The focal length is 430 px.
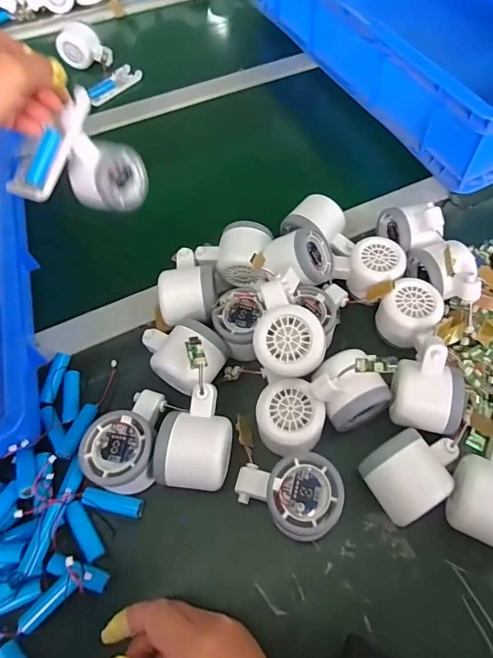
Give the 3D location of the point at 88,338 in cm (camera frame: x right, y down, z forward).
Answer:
(-16.7, 0.8, 48.1)

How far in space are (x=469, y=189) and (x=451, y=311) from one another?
0.181 meters

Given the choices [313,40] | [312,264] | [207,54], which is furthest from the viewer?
[207,54]

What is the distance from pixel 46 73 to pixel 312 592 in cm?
44.3

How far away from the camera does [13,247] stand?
500 millimetres

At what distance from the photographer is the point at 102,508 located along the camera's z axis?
388mm

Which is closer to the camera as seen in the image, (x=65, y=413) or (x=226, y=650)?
(x=226, y=650)

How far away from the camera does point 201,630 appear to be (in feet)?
0.958

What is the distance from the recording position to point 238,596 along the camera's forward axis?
0.358m

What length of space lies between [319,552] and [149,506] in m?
0.149

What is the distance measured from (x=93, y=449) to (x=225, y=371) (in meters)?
0.132

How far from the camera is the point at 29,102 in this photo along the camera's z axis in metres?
0.357

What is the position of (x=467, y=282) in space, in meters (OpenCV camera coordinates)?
(0.213, -0.046, 0.400)

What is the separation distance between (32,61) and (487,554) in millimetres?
506

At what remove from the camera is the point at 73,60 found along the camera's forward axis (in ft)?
2.296

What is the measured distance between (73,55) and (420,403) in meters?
0.744

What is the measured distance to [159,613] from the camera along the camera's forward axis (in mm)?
308

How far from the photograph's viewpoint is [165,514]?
1.298 ft

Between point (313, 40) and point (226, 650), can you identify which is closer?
point (226, 650)

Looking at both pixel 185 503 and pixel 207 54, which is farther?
pixel 207 54

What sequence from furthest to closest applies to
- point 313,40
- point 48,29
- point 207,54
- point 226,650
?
1. point 207,54
2. point 48,29
3. point 313,40
4. point 226,650

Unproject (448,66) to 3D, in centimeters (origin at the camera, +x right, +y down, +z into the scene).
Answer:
(39.1, -50.9, 76.7)

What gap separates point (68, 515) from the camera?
384 millimetres
